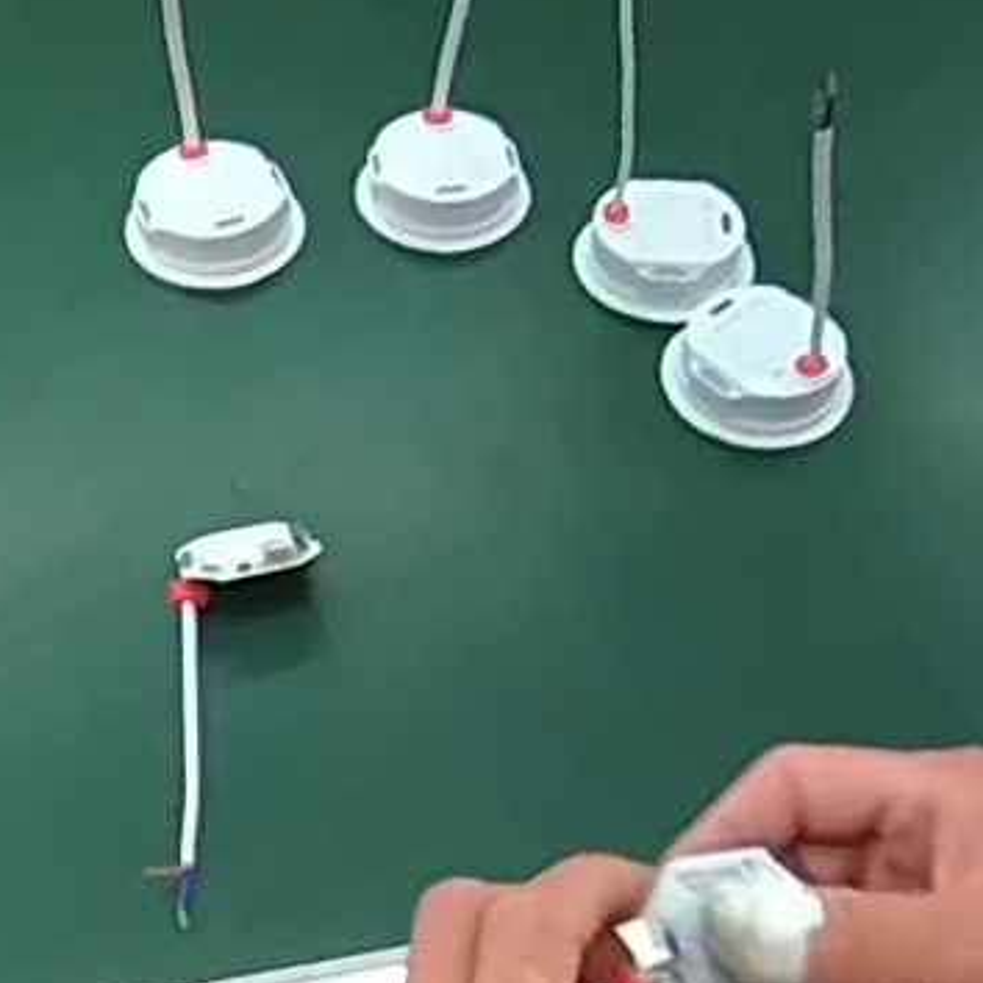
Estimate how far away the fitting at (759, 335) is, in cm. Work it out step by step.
Edges: (823, 80), (845, 420)
Real span ≈ 12.0 cm
Span in the image = √((845 − 823)² + (420 − 80)²) = 341 px
Focal length ≈ 1550 px
Distance from the camera = focal length × real span / span in the image = 1550 × 12.0 / 341 = 54.5 cm
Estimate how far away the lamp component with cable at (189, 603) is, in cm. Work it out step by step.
Edges: (315, 534), (176, 924)
Real span ≈ 13.4 cm
Span in the image = √((315 − 176)² + (924 − 534)²) = 414 px
Distance from the camera = focal length × real span / span in the image = 1550 × 13.4 / 414 = 50.2 cm
